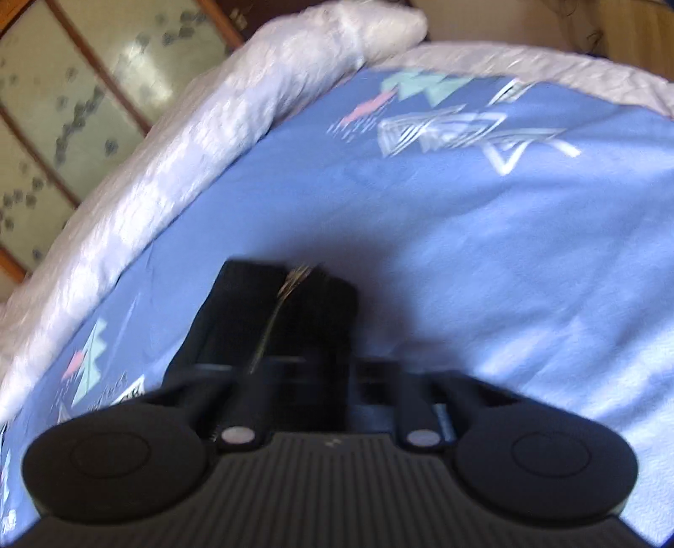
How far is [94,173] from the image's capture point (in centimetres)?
143.3

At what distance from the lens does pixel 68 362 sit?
42.2 centimetres

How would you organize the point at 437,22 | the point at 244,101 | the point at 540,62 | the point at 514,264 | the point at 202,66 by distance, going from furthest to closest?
1. the point at 202,66
2. the point at 437,22
3. the point at 244,101
4. the point at 540,62
5. the point at 514,264

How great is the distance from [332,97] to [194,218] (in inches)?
12.50

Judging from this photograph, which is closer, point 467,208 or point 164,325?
point 467,208

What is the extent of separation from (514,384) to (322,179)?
0.901 feet

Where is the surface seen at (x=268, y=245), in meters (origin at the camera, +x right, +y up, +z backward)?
(-0.061, 0.025, -0.307)

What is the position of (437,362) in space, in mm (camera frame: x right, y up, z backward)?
(57, -49, -156)

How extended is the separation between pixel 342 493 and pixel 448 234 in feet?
0.630

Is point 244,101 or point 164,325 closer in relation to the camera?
point 164,325

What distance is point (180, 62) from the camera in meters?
1.358

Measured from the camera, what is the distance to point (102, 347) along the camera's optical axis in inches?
14.64

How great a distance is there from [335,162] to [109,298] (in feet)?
1.513

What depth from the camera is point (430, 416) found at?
0.063 m

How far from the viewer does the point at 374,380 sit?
0.296 feet

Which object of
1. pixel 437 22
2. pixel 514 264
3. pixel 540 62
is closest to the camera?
pixel 514 264

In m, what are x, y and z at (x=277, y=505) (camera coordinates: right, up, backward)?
(-0.008, -0.037, -0.039)

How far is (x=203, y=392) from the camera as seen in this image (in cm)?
7.3

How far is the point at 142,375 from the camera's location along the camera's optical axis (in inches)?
11.10

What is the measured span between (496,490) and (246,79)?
23.34 inches

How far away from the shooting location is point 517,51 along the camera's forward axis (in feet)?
1.124

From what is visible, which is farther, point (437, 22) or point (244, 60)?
point (437, 22)

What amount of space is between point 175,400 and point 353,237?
0.200 m
